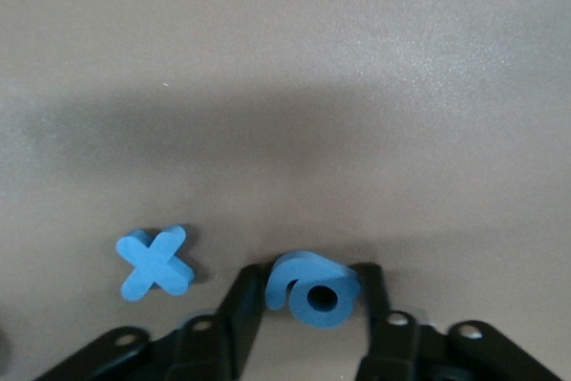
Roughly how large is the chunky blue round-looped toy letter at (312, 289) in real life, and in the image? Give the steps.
Real size: about 3.3 cm
Edges: (271, 272), (353, 306)
Apparent size = sqrt((353 - 271)^2 + (306 - 272)^2) = 89 px
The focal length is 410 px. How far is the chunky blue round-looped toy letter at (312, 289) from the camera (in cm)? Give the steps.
Distance from the camera = focal length * real size / apparent size = 410 * 3.3 / 89 = 15.2 cm
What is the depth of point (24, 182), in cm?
14.7
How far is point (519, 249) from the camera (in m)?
0.158
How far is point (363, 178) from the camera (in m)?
0.153
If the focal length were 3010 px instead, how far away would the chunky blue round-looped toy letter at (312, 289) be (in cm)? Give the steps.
Distance from the camera = focal length * real size / apparent size = 3010 * 3.3 / 89 = 111.6 cm
